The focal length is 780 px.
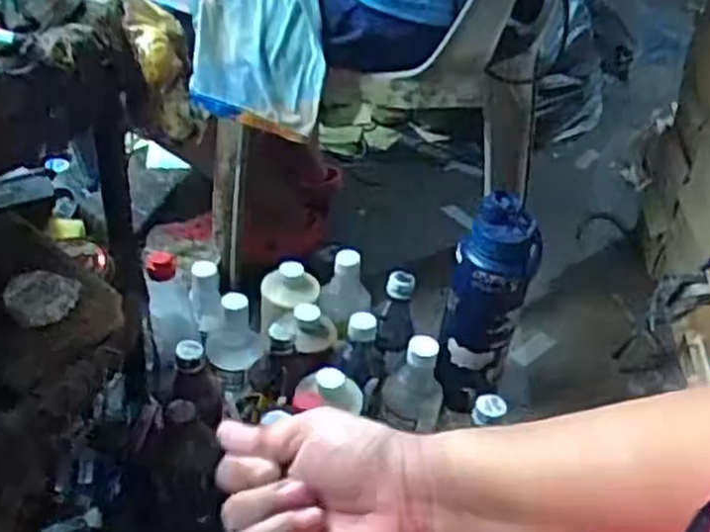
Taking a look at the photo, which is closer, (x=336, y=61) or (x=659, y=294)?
(x=336, y=61)

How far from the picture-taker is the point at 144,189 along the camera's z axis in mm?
1350

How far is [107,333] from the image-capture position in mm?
648

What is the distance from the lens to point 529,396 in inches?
41.79

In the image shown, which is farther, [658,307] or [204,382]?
[658,307]

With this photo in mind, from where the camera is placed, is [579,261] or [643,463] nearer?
[643,463]

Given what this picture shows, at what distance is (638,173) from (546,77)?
10.79 inches

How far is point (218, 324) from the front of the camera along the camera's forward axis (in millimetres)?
911

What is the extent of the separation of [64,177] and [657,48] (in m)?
2.02

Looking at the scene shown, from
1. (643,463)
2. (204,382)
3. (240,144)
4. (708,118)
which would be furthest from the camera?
(708,118)

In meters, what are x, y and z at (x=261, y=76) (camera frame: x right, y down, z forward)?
(-0.107, -0.217, 0.884)

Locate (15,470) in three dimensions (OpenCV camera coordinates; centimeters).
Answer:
(-26.9, 16.2, 60.4)

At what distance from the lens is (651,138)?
1.56 meters

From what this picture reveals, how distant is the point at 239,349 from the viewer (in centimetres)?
90.5

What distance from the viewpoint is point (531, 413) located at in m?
1.05

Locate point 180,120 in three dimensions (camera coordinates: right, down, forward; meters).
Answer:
(-0.133, -0.112, 0.589)

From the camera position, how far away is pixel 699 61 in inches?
43.84

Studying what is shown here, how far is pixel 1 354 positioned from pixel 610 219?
3.586ft

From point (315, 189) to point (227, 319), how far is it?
1.493ft

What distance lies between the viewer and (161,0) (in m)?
0.85

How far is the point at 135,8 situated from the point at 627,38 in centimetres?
179.2

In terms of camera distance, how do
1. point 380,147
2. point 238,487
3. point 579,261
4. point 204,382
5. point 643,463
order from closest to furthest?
point 643,463, point 238,487, point 204,382, point 579,261, point 380,147

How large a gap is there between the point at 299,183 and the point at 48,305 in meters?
0.74
